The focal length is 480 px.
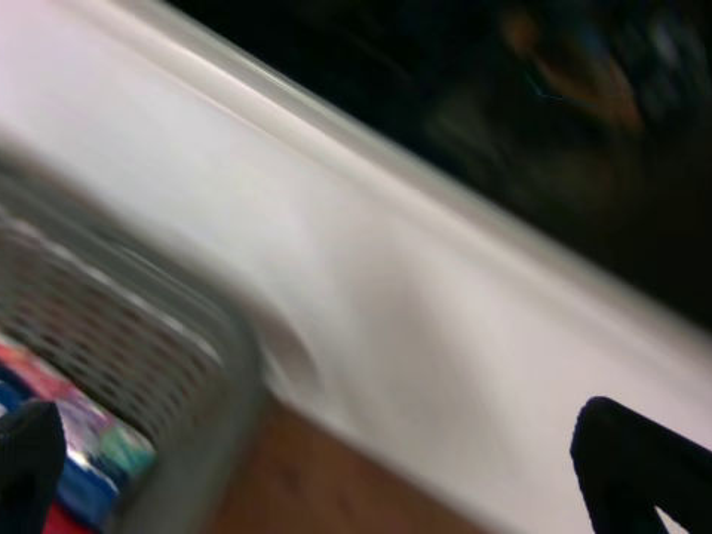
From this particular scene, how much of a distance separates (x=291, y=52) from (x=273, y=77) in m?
0.041

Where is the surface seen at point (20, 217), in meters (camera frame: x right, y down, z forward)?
(-0.304, -0.045, 0.411)

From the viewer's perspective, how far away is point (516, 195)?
0.450 m

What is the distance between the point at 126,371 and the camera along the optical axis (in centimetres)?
50.2

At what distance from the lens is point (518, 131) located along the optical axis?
1.446 ft

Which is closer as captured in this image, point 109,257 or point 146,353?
point 109,257

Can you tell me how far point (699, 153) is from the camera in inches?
17.00

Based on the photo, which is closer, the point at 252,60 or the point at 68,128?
the point at 252,60

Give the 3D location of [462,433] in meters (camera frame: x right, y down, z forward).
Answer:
(0.123, 0.195, 0.572)

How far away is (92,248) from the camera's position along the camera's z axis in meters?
0.409

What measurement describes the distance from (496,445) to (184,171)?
17.95 inches

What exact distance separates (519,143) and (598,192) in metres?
0.082

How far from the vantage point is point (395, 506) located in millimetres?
639

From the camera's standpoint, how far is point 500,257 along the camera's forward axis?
42.1 centimetres

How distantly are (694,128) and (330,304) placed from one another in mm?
363

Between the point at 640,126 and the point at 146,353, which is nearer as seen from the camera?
the point at 640,126

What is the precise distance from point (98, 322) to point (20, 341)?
91mm

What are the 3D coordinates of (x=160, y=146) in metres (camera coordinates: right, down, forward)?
(-0.186, -0.115, 0.444)

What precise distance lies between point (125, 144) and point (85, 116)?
47 millimetres

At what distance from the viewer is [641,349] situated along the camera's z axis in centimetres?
43.7

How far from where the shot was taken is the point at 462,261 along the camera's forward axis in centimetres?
43.0
